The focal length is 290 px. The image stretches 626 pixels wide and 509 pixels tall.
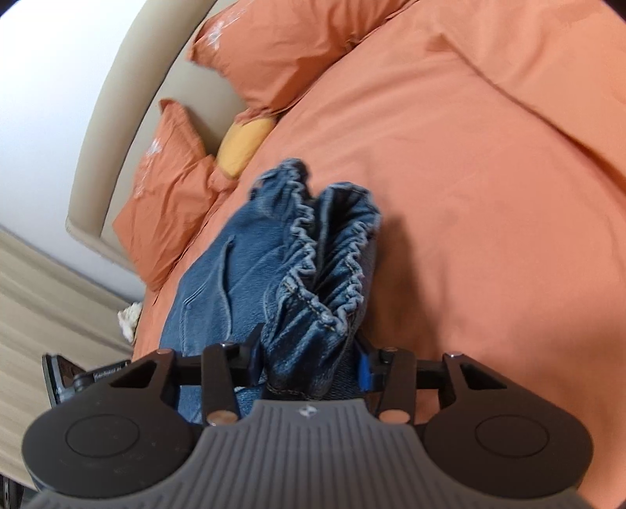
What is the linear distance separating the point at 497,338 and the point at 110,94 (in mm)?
1225

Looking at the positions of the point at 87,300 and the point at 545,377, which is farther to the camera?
the point at 87,300

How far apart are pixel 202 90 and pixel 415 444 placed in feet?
3.190

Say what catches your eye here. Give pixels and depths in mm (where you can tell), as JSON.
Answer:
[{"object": "beige headboard", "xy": [129, 118], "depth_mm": 825}, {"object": "elastic waistband", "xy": [313, 243]}]

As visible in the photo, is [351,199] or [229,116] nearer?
[351,199]

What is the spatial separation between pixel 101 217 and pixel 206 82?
89.8 cm

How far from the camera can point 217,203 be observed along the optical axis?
0.743 metres

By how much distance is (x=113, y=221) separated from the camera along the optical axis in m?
1.070

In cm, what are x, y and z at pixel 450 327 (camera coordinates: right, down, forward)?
(9.1, 4.1, 17.3)

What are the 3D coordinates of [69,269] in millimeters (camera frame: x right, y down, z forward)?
(-1670, 38, 1491)

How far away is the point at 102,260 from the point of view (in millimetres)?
1485

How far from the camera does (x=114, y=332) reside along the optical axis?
1507mm

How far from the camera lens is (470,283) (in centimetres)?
17.3

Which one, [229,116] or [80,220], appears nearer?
[229,116]

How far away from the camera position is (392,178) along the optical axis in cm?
26.6

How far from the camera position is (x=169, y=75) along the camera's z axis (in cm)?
72.3

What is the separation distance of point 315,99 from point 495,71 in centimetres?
38.7

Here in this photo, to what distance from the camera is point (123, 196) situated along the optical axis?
3.487 ft
